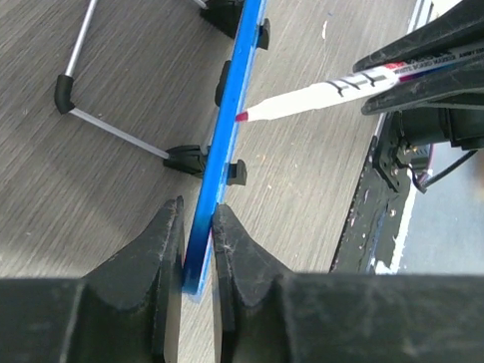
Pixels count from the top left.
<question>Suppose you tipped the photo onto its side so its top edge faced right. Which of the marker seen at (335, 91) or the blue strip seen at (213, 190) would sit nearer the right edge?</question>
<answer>the marker</answer>
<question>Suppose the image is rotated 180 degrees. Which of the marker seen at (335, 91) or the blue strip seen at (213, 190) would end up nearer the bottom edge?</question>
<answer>the marker</answer>
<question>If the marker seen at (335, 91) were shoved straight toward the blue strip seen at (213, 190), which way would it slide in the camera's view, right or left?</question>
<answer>left</answer>
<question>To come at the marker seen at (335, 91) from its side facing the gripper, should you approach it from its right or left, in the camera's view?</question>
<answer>left</answer>
